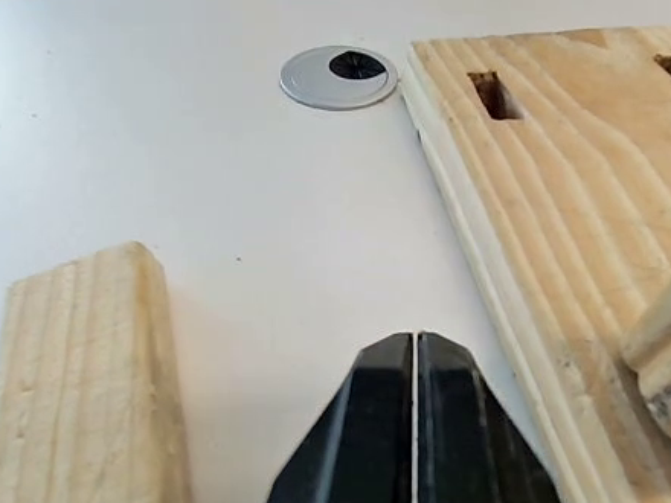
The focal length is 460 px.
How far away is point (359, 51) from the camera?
27.3 centimetres

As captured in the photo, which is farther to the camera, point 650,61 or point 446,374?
point 650,61

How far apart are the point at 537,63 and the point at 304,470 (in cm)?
21.8

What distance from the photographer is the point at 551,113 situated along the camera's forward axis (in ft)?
0.604

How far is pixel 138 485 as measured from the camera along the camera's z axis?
0.104 metres

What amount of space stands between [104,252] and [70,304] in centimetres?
2.0

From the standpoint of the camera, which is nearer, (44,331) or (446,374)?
(446,374)

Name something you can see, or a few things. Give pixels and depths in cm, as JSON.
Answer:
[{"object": "round grey grommet", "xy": [339, 76], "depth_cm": 25.6}, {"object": "loose wooden leg", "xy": [83, 419], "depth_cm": 11.8}]

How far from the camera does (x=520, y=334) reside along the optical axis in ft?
0.395

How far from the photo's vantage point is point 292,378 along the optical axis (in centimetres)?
13.8

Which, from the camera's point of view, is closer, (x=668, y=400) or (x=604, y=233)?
(x=668, y=400)

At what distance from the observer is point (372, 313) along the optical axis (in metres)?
0.151

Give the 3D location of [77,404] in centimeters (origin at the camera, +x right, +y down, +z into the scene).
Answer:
(-6.3, 3.8, 12.1)

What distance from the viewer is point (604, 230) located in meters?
0.135

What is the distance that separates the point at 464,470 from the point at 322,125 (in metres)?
0.195

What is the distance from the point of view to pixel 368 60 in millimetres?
265

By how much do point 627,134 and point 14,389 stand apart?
0.703 feet

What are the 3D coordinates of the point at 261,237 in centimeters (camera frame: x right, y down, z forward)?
(-2.7, -0.5, 18.0)
